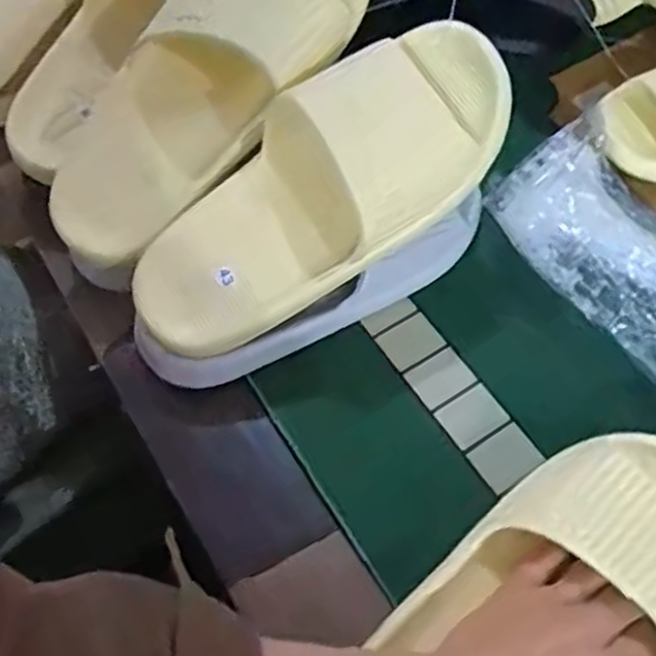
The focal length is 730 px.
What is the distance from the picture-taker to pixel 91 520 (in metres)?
0.582

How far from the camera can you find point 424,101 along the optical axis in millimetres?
424

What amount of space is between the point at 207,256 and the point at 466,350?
17.5 cm

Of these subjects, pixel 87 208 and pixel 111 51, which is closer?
pixel 87 208

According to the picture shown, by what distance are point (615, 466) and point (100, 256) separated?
0.323 m

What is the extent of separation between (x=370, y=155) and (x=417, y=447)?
0.177 metres

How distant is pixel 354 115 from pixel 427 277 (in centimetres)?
12.6

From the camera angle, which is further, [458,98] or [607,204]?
[607,204]

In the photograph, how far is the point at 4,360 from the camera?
546 millimetres

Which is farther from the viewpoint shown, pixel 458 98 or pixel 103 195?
pixel 103 195

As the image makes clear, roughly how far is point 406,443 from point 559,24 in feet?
1.250

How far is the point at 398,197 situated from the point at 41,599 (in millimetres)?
277

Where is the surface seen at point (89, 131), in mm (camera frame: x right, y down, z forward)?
(-163, -134, 483)

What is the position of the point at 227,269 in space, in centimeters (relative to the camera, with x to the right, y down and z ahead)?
(-6.0, -3.5, 43.3)

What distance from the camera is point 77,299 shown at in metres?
0.486

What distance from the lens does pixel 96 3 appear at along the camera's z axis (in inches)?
20.86

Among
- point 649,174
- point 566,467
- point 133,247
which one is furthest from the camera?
point 649,174

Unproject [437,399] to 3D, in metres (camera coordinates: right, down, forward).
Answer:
(0.068, 0.044, 0.461)

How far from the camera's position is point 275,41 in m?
0.444

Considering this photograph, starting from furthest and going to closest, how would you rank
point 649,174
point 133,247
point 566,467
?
point 649,174, point 133,247, point 566,467

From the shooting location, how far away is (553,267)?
47.5cm

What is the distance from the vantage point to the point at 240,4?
1.378 feet

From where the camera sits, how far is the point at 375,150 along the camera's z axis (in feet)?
1.390
